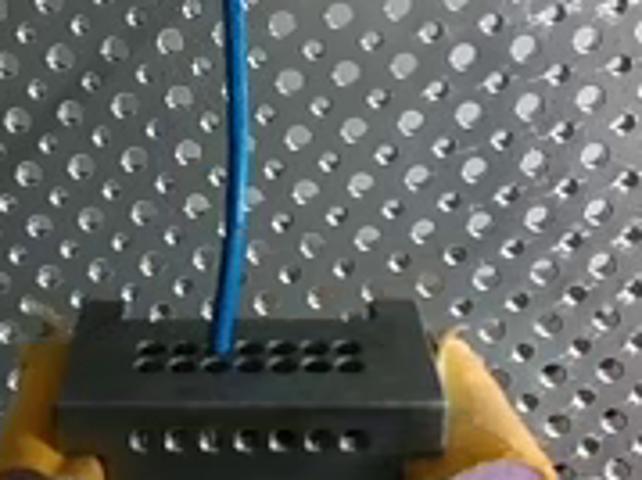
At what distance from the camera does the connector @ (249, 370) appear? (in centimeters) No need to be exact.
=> 12 cm
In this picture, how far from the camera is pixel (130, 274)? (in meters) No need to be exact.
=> 0.40 m
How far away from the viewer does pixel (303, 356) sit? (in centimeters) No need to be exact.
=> 12 cm
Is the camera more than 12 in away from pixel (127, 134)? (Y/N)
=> Y
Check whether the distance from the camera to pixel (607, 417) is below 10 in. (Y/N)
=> N
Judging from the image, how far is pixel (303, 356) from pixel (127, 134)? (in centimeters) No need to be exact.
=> 28 cm
